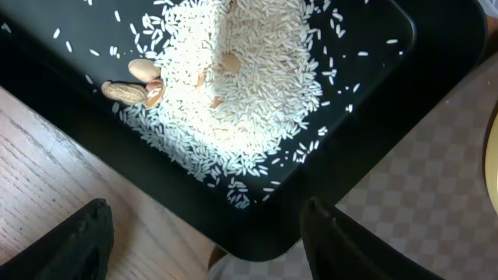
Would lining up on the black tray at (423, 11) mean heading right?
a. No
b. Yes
b
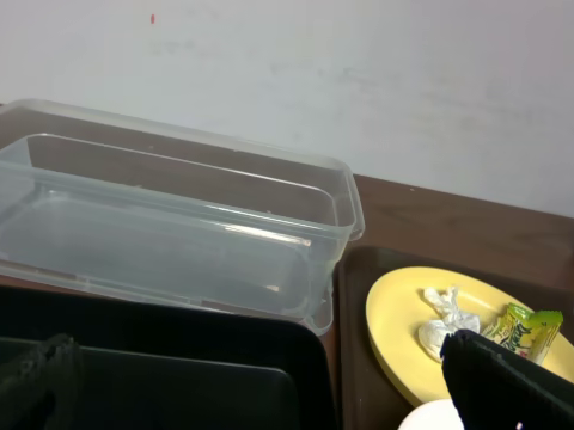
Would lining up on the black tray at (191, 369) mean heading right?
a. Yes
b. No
b
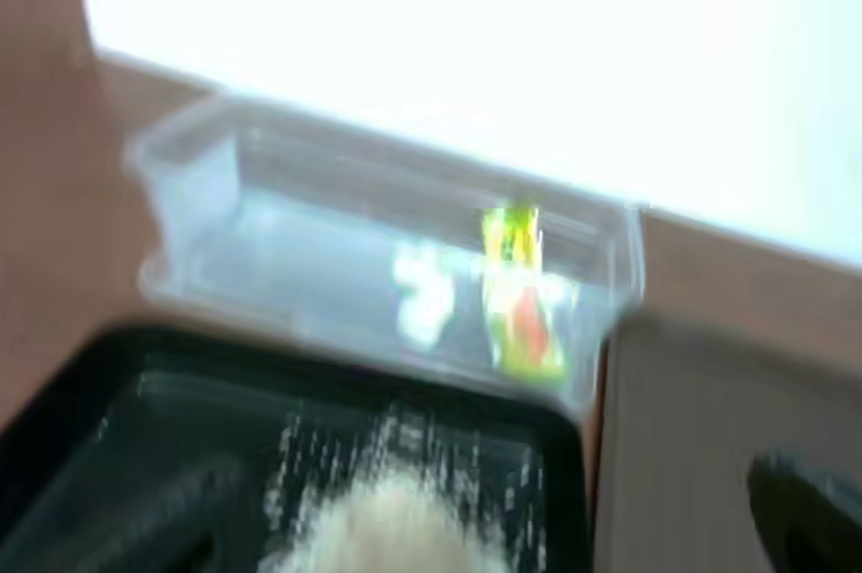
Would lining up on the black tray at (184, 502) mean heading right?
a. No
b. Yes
a
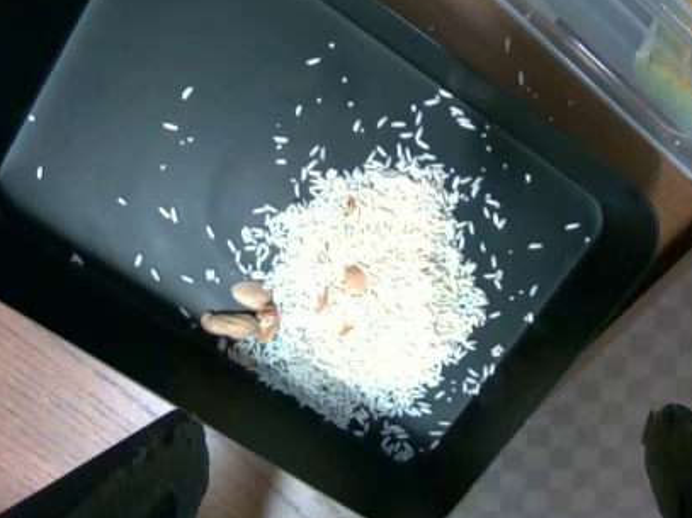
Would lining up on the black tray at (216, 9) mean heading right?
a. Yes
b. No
b
